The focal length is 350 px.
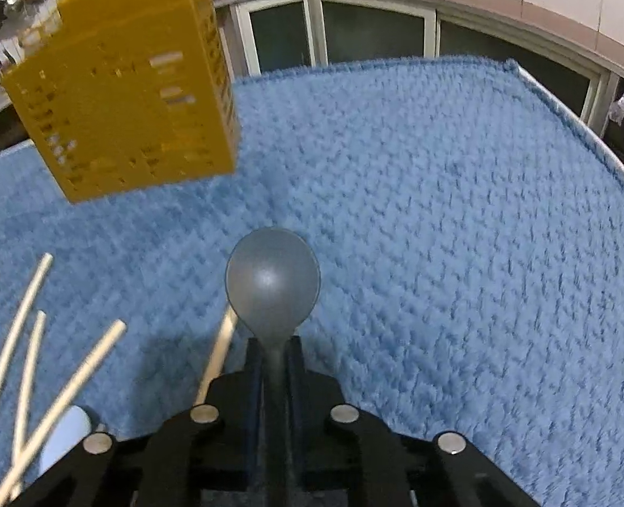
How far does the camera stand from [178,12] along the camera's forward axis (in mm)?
152

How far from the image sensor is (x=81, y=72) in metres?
0.163

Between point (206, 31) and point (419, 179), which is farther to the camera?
point (419, 179)

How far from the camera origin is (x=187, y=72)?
18.1 cm

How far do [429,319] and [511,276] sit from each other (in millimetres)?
60

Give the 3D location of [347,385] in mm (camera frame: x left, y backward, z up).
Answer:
(-16, -144, -57)

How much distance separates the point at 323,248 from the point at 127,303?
115 mm

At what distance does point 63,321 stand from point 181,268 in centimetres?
8.4

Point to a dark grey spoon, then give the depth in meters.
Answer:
(274, 280), 0.121 meters

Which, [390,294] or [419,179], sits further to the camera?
[419,179]

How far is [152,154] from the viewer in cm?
22.2

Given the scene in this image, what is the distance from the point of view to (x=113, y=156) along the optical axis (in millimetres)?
217

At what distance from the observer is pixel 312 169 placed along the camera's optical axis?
24.0 centimetres

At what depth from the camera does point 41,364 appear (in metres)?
0.148

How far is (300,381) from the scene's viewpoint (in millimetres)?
95

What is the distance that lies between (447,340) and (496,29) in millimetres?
871

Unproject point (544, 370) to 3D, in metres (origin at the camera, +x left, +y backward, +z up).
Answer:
(-0.117, -0.138, -0.056)

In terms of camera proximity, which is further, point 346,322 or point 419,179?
point 419,179
